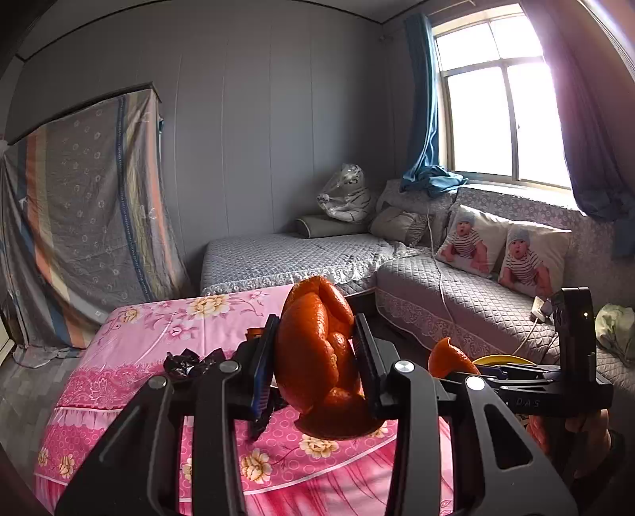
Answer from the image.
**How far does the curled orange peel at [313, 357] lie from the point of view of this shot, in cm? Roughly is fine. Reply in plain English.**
In camera coordinates, the curled orange peel at [313, 357] has a depth of 8 cm.

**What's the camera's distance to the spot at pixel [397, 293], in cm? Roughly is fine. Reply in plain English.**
In this image, the depth of the spot at pixel [397, 293] is roughly 119 cm.

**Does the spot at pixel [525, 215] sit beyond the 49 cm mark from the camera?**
yes

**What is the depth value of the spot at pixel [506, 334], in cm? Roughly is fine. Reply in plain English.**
Seen from the camera, the spot at pixel [506, 334] lies at a depth of 64 cm.

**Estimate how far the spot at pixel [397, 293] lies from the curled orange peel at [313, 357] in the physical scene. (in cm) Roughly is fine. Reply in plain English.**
Between the curled orange peel at [313, 357] and the spot at pixel [397, 293], the distance is 119 cm.

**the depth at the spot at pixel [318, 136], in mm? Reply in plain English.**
Relative to the camera, the spot at pixel [318, 136] sits at a depth of 2026 mm.

